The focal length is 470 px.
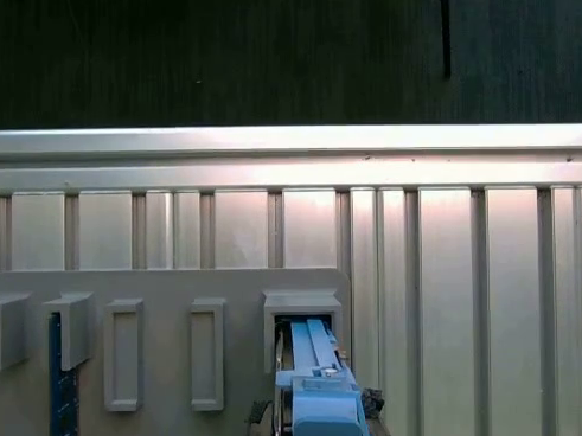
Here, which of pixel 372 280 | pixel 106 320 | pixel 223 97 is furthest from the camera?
pixel 223 97

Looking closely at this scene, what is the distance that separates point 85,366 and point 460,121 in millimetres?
1045

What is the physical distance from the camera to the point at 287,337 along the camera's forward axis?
0.22m

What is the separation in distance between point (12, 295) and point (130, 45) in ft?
3.20

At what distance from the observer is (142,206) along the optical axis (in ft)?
0.89

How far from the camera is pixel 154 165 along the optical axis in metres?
0.27

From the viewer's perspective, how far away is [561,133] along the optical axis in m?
0.28

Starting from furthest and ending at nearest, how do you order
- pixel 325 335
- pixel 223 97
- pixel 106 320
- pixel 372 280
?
1. pixel 223 97
2. pixel 372 280
3. pixel 106 320
4. pixel 325 335

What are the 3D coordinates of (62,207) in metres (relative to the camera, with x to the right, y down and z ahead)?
(-0.132, -0.006, 0.269)

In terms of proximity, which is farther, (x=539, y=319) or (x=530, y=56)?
(x=530, y=56)

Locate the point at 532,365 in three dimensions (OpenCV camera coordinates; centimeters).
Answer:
(14.1, 8.6, 27.2)

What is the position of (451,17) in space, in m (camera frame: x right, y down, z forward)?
(0.384, -0.483, 1.124)

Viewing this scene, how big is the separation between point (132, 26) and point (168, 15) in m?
0.09

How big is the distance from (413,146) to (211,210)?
0.12 metres

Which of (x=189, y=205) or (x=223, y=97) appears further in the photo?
(x=223, y=97)

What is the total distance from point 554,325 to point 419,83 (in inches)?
36.70

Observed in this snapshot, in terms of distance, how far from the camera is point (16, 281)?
262 mm

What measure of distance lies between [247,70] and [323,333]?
988 mm

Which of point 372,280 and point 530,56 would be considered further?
point 530,56

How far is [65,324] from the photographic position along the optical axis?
240mm

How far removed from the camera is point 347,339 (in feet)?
0.88

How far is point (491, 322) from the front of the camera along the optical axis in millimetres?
273

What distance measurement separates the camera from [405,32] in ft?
3.65
